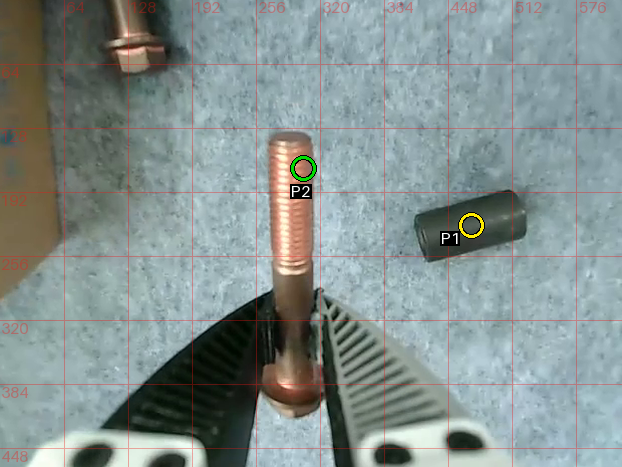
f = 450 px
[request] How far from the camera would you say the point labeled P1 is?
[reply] 15.4 cm
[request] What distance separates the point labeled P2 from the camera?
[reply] 10.2 cm
